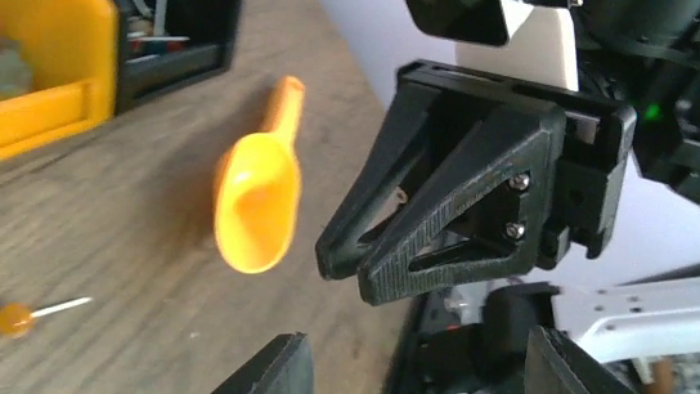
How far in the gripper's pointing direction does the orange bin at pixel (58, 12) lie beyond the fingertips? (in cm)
About 19.1 cm.
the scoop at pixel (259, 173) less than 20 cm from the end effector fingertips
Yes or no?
no
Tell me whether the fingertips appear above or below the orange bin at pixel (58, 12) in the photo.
Below.
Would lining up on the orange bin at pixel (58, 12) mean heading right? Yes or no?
no
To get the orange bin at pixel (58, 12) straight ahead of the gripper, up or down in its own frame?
Up.
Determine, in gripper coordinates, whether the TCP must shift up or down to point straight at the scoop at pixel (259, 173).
Down.
